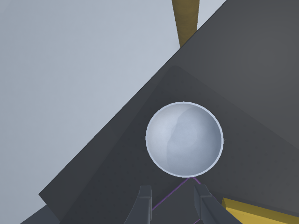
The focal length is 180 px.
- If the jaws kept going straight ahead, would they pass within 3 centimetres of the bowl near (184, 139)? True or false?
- False
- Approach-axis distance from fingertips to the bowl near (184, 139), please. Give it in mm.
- 223 millimetres
